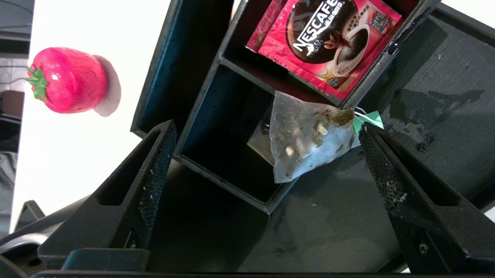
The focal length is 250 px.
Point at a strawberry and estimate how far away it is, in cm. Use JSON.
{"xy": [67, 79], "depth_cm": 26.1}
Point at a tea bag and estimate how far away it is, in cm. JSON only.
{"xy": [309, 142], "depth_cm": 12.5}
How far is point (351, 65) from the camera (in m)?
0.17
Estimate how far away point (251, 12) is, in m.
0.14
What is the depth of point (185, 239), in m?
0.17
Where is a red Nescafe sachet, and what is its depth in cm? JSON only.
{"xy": [328, 42], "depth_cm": 15.9}
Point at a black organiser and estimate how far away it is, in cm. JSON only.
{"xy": [216, 116], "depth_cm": 19.3}
